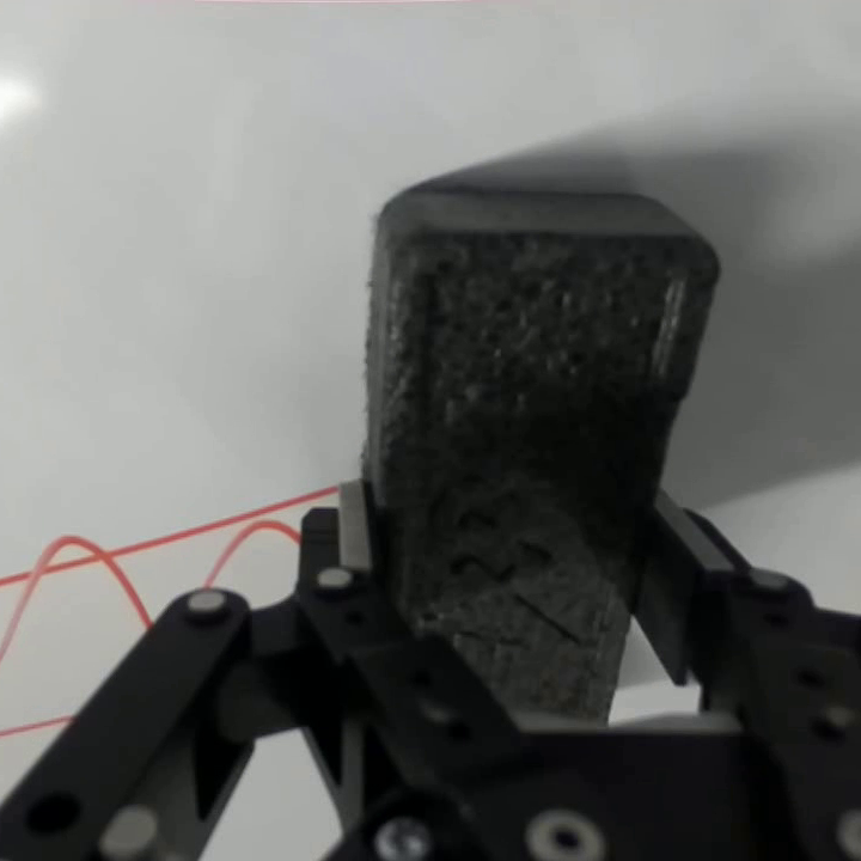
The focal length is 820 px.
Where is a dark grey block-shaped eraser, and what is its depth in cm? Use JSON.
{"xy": [542, 291], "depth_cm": 12.5}
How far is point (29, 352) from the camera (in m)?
0.165
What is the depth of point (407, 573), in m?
0.146
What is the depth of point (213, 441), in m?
0.175
